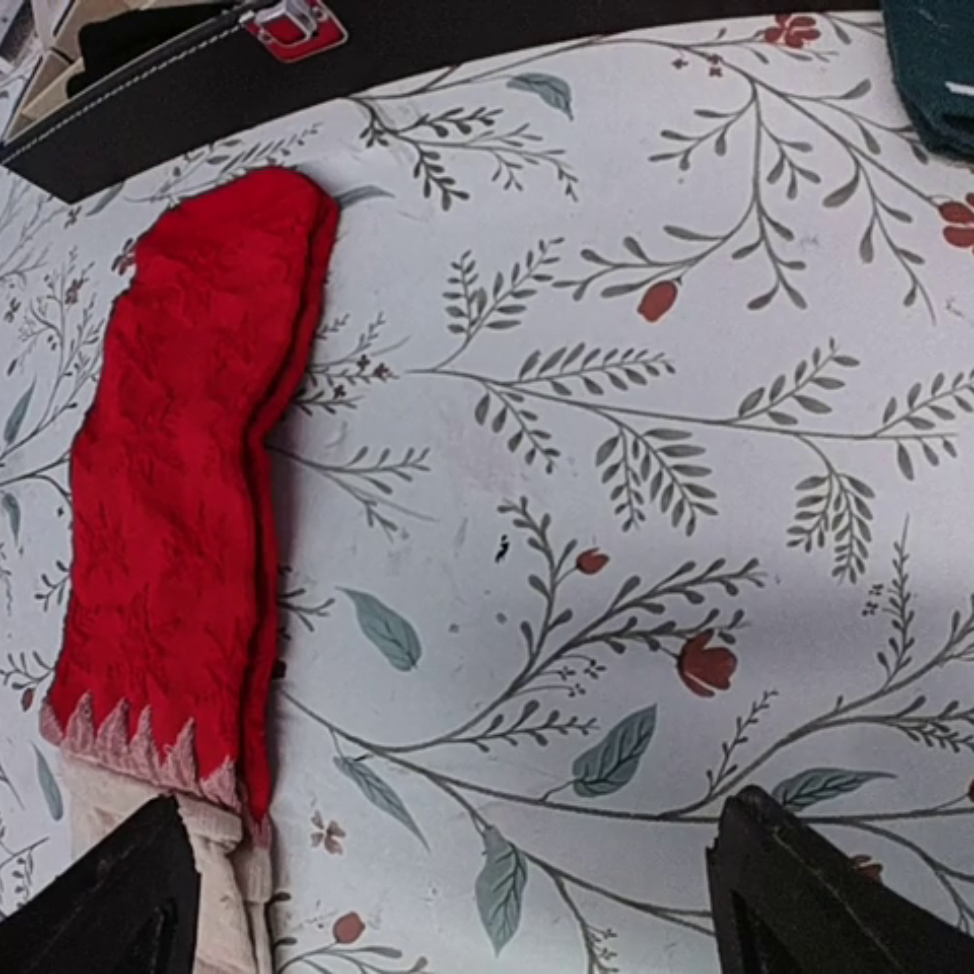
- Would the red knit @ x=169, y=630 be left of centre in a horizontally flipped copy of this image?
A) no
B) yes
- A) no
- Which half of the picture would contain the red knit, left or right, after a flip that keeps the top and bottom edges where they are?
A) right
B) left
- A) right
